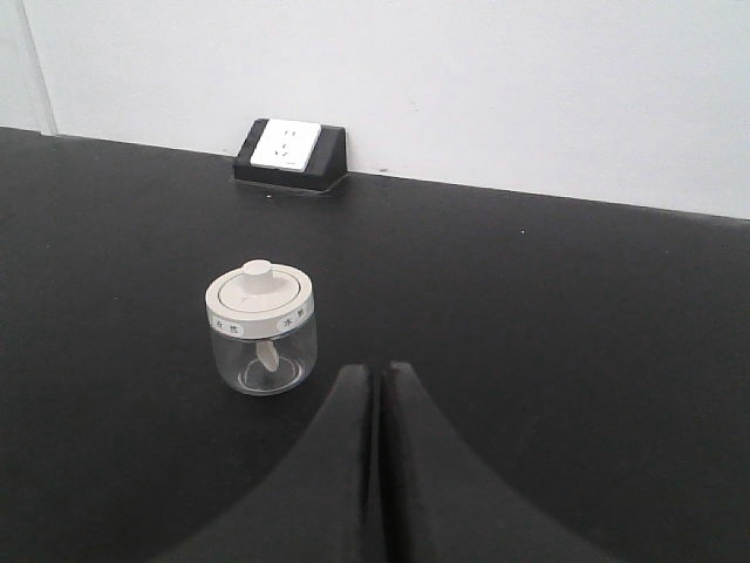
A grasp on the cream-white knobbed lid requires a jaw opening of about 77 millimeters.
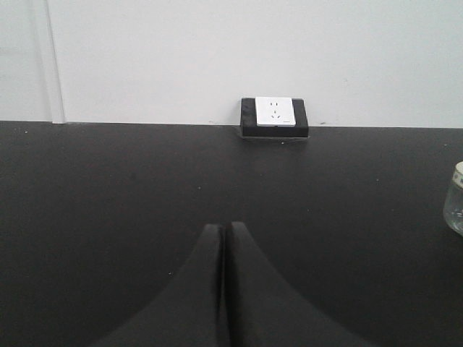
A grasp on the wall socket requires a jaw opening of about 84 millimeters.
